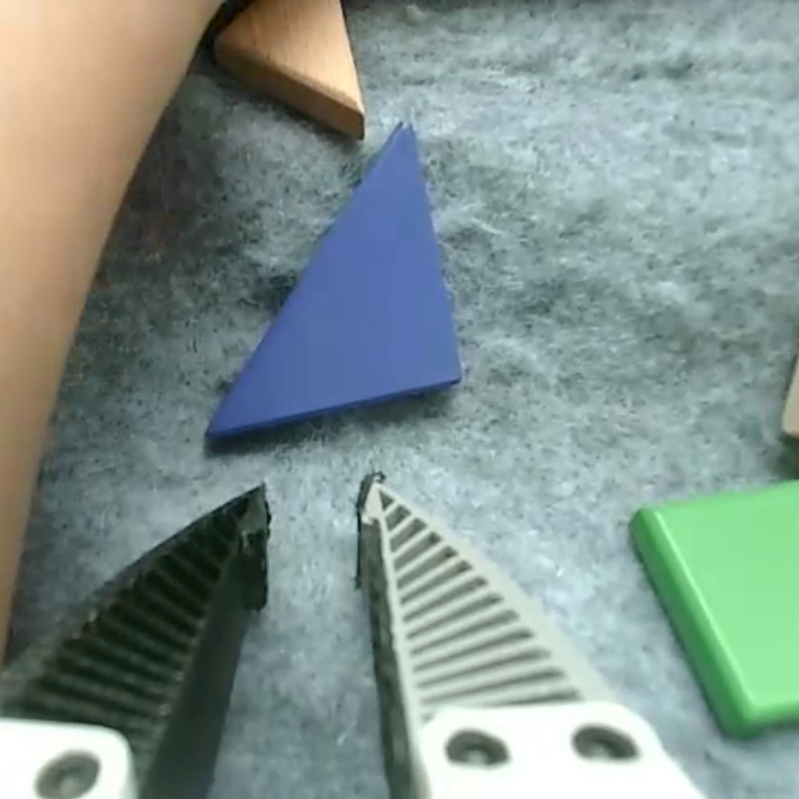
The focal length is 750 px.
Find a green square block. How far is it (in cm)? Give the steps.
Position in the image: (731, 561)
Edges: (724, 495), (766, 726)
Apparent size = sqrt((766 - 724)**2 + (726 - 495)**2) = 235 px
Actual size ~ 3.7 cm
Depth = focal length * actual size / apparent size = 750 * 3.7 / 235 = 11.8 cm
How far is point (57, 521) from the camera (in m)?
0.141
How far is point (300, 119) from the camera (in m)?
0.149
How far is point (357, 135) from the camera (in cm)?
14.6
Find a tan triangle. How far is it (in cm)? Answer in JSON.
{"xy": [287, 49], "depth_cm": 14.3}
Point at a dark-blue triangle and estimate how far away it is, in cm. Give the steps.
Position in the image: (362, 333)
Edges: (302, 277), (461, 374)
Apparent size = sqrt((461 - 302)**2 + (374 - 277)**2) = 186 px
Actual size ~ 3.3 cm
Depth = focal length * actual size / apparent size = 750 * 3.3 / 186 = 13.3 cm
